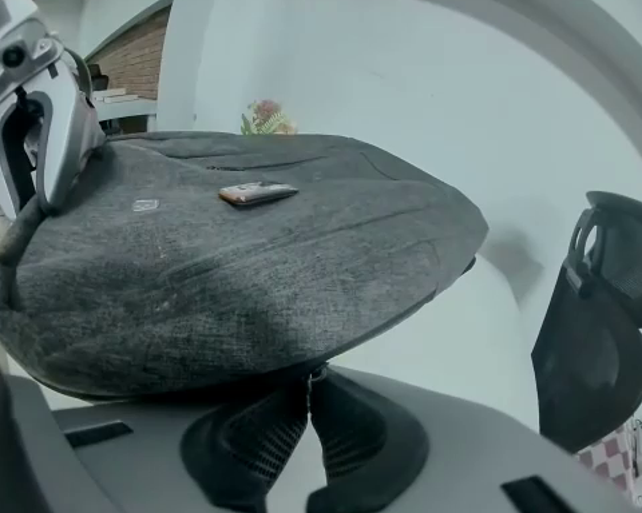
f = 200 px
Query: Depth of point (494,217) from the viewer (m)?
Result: 0.496 meters
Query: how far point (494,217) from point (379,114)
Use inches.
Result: 18.1 inches
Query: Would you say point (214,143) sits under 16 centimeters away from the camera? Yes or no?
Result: no
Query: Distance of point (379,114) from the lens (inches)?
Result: 20.9 inches
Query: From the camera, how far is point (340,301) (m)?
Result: 0.105 meters
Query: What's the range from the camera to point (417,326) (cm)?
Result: 17.6 centimeters
